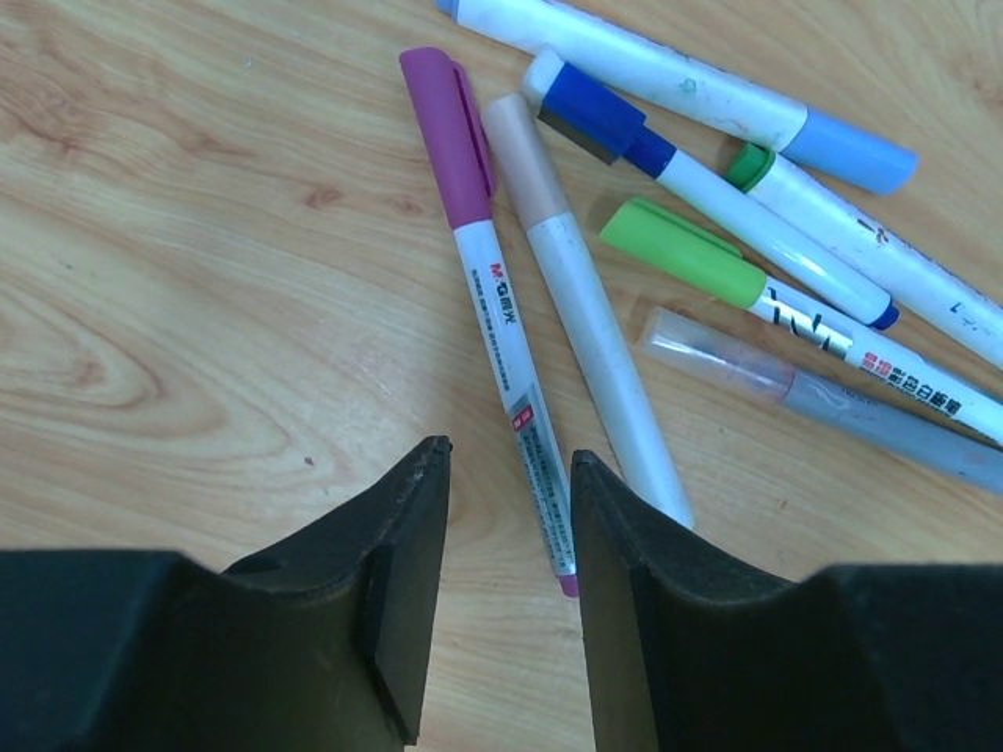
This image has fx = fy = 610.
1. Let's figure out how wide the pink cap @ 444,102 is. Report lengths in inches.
~0.6 in
